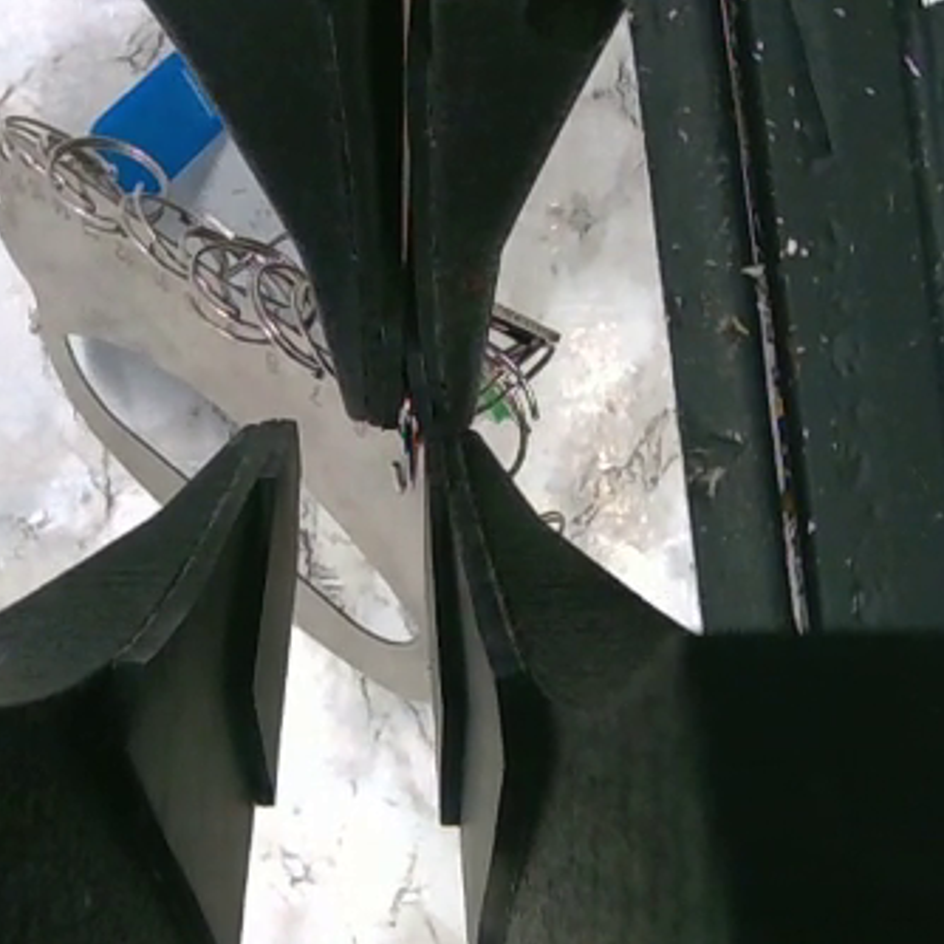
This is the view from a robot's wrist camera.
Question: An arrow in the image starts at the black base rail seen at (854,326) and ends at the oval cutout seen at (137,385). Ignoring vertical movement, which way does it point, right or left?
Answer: left

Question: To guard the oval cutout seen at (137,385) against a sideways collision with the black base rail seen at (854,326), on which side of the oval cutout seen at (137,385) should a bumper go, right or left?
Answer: right

